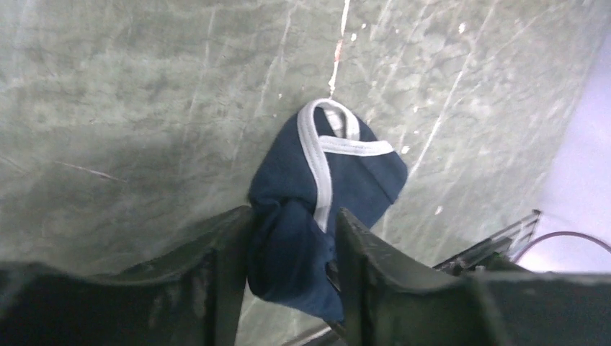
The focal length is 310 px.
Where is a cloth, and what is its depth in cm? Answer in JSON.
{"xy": [329, 169], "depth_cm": 16.7}
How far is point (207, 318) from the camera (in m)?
0.083
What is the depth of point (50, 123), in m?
0.092
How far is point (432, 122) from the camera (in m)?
0.237
